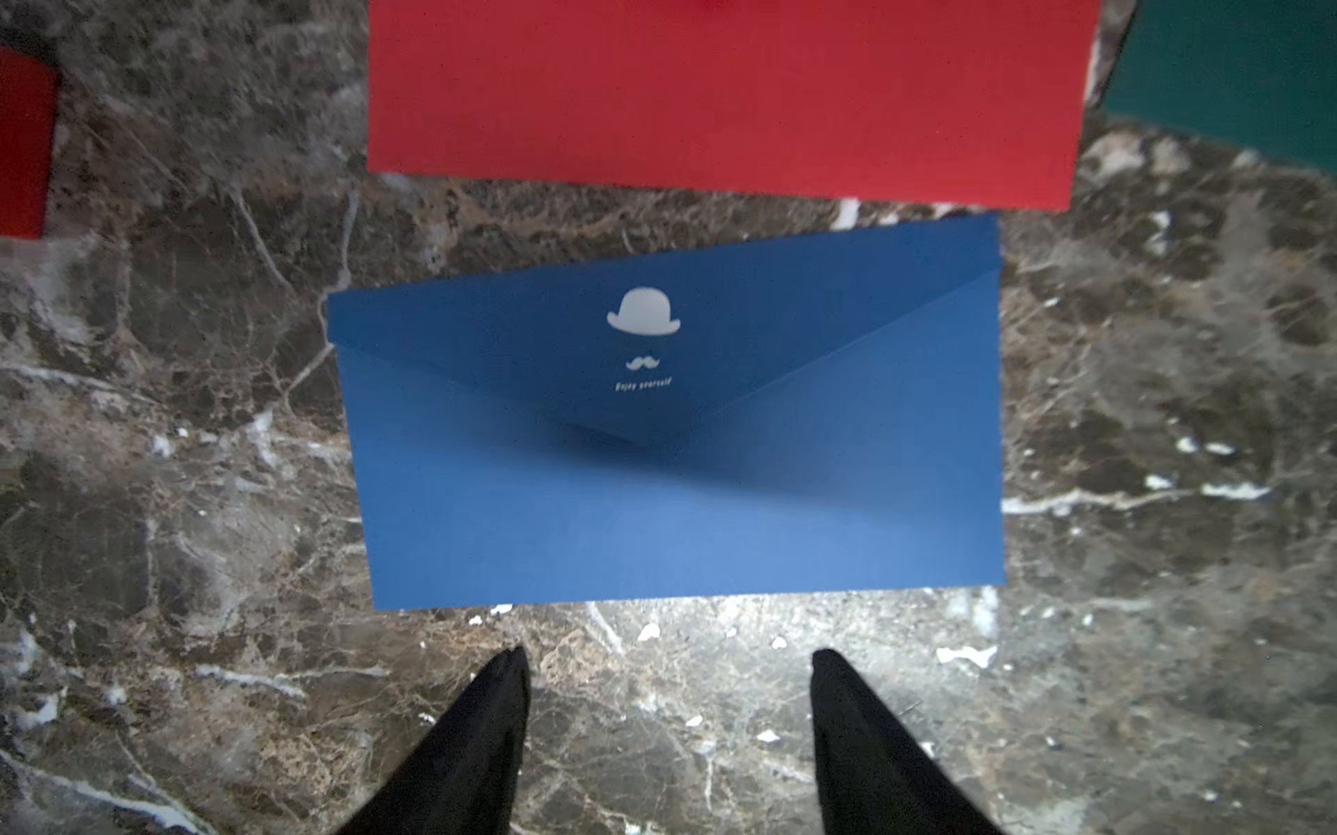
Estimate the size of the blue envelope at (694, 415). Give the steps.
True size ≈ 22.0 cm
Endpoints: (349, 434), (1000, 400)
Apparent size = √((1000 - 349)² + (434 - 400)²) = 652 px
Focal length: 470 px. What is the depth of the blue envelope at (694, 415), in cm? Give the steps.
Distance from the camera = focal length × true size / apparent size = 470 × 22.0 / 652 = 15.9 cm
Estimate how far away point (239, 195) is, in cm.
16.5
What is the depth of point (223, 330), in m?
0.171
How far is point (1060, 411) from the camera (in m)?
0.146
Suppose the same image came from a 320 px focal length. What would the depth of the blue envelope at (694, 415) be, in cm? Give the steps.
Distance from the camera = focal length × true size / apparent size = 320 × 22.0 / 652 = 10.8 cm
